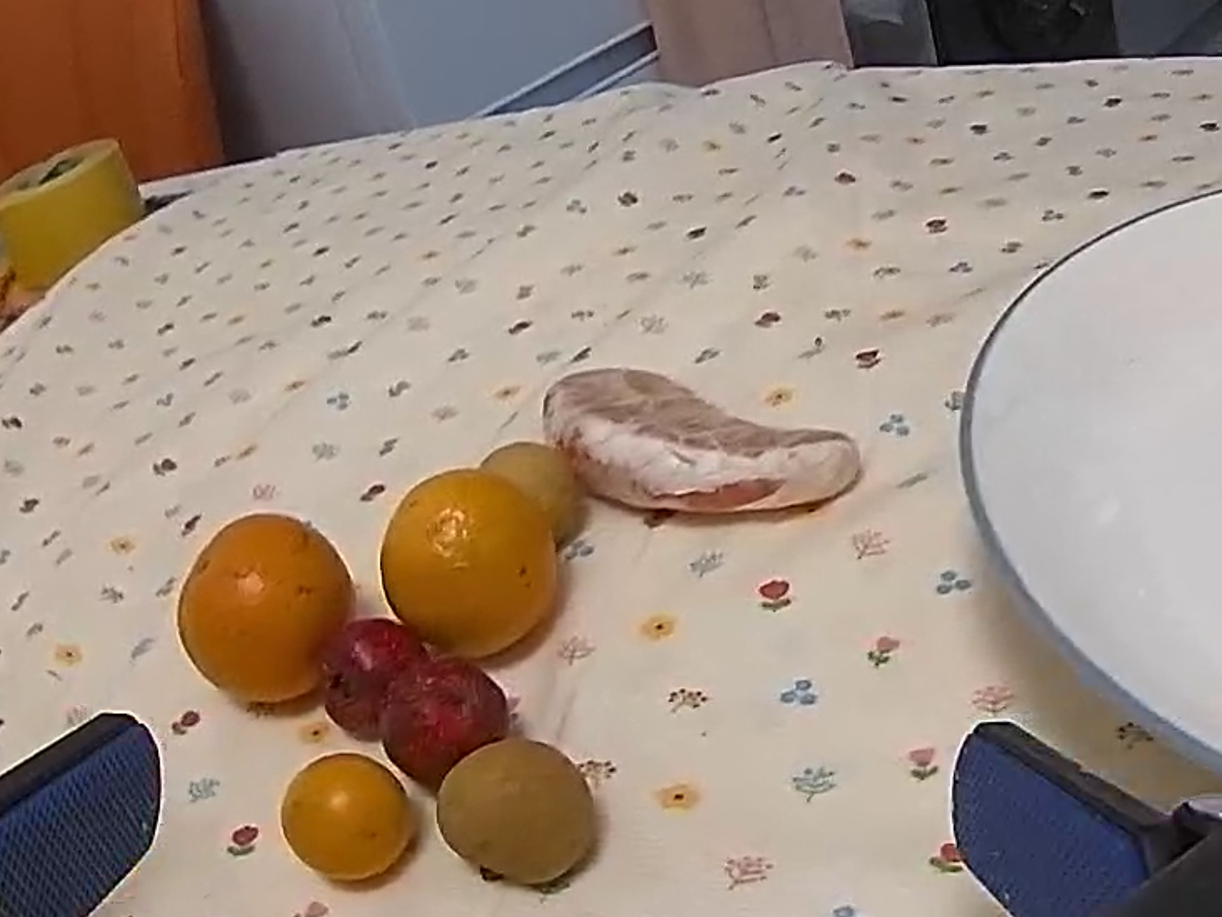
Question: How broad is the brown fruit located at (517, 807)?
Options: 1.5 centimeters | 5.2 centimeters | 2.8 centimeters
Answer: 2.8 centimeters

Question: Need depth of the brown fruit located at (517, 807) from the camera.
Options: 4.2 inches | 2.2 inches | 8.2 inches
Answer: 8.2 inches

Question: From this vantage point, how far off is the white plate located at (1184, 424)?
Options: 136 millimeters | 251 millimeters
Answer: 251 millimeters

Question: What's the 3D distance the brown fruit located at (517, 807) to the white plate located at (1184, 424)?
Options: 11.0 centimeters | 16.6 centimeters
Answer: 16.6 centimeters

